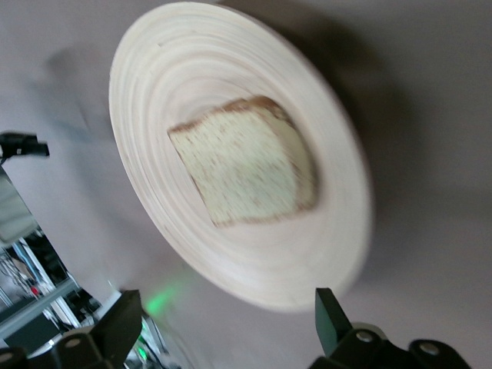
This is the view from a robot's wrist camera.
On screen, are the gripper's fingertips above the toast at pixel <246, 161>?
no
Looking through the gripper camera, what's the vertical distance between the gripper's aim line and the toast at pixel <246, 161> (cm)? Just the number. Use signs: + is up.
6.9
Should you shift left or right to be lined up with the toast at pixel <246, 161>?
right
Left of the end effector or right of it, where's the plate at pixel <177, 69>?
left
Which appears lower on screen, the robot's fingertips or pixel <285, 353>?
pixel <285, 353>
